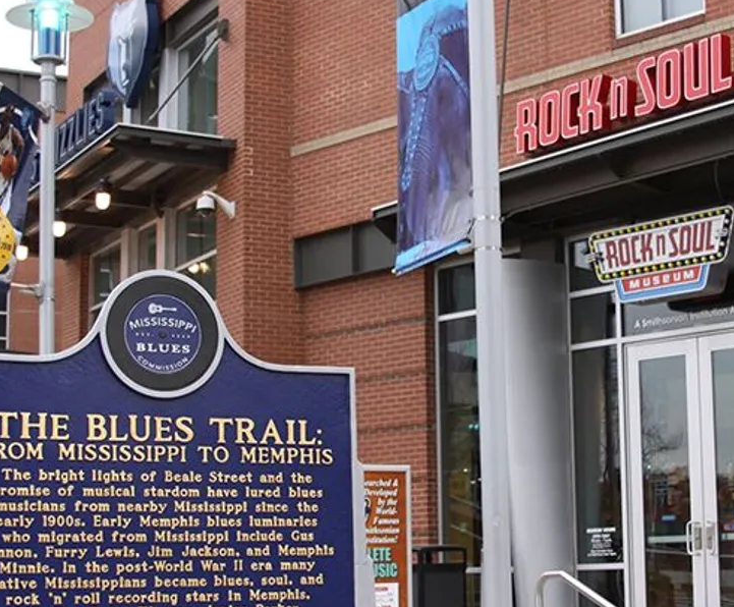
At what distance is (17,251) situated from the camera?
721 inches

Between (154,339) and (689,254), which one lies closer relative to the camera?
(154,339)

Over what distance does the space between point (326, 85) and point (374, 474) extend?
9.93 m

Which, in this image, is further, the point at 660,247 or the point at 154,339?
the point at 660,247

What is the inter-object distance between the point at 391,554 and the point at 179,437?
17.9 ft

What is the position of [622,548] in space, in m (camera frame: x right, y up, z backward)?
(2.70, -2.59, -16.32)

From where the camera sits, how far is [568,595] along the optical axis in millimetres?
16543

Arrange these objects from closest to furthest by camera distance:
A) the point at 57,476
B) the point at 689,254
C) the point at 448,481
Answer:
the point at 57,476 → the point at 689,254 → the point at 448,481

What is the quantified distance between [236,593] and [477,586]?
1178 cm

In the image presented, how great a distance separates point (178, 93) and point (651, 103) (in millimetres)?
10536

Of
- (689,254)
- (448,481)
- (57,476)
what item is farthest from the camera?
(448,481)

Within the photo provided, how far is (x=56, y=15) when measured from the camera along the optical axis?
16633 mm

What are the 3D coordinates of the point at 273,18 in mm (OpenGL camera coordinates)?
(-1287, 3908, -21302)

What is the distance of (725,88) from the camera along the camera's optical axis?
14343 millimetres

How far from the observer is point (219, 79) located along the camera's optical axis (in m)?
21.8

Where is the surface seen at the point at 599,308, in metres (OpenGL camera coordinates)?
(2.54, -0.05, -16.91)

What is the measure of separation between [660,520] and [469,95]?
8799mm

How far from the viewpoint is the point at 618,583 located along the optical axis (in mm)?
16389

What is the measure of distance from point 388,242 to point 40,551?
13317 mm

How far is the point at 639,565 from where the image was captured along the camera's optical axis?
52.9 feet

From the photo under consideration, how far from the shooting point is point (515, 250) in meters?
17.6

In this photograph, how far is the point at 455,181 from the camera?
834 centimetres
